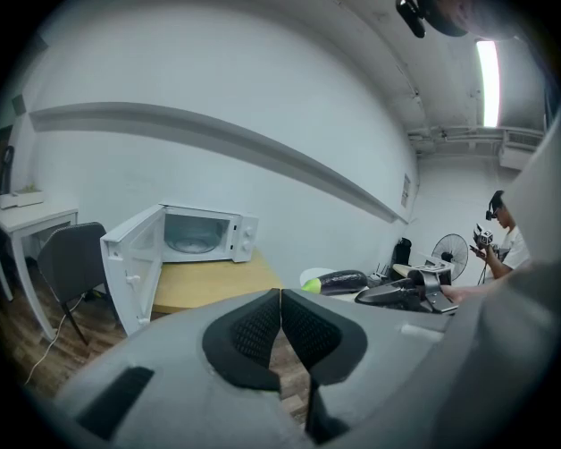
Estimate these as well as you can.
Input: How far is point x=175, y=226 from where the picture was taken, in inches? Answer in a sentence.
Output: Looking through the camera, point x=175, y=226 is about 25.8in away.
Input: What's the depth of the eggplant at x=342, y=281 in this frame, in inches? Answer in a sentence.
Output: The distance from the camera to the eggplant at x=342, y=281 is 8.6in.
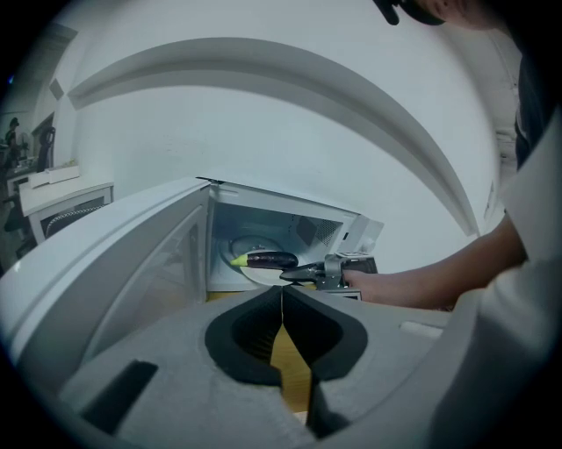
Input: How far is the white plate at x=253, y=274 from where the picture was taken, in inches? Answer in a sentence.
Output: Looking through the camera, the white plate at x=253, y=274 is about 11.7in away.
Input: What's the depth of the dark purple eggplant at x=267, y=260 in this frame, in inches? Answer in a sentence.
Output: The distance from the camera to the dark purple eggplant at x=267, y=260 is 12.1in.
